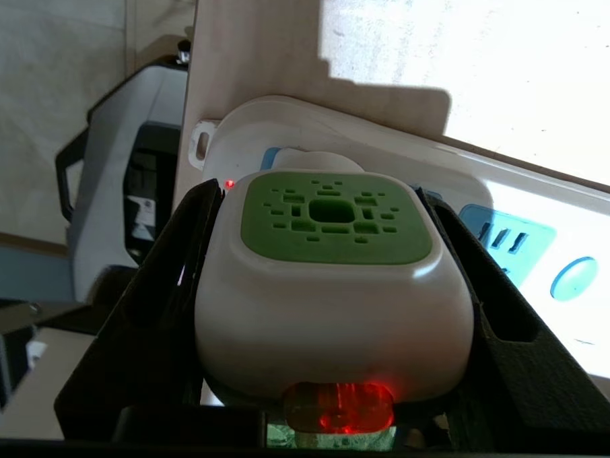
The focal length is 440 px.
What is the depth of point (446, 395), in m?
0.08
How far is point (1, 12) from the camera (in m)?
0.97
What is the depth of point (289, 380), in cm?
7.3
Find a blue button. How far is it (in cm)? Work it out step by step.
Pixel: (575, 278)
Opposite edges: (555, 298), (594, 259)
Size in the image = sqrt((594 - 555)**2 + (298 - 259)**2) = 55 px
Real size ~ 2.0 cm
Depth = focal length * real size / size in the image = 440 * 2.0 / 55 = 16.0 cm
